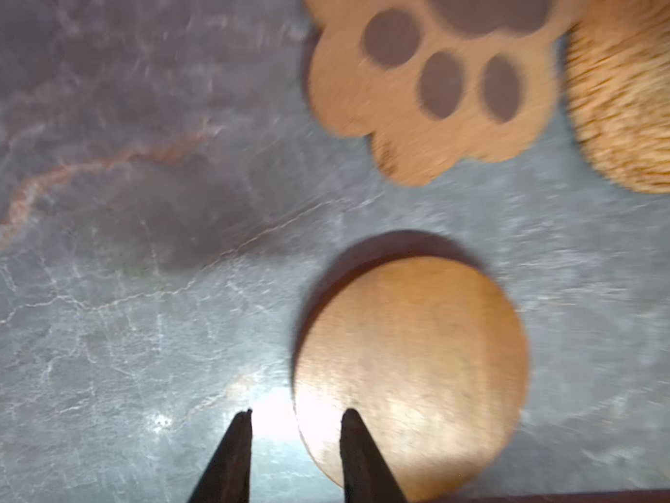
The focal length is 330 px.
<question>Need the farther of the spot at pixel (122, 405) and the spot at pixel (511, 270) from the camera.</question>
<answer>The spot at pixel (511, 270) is further.</answer>
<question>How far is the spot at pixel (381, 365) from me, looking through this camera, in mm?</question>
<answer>149 mm.</answer>
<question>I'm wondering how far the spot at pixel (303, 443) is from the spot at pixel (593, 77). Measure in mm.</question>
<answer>199 mm</answer>
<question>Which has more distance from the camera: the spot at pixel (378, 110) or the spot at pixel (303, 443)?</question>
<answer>The spot at pixel (303, 443), it's more distant.</answer>
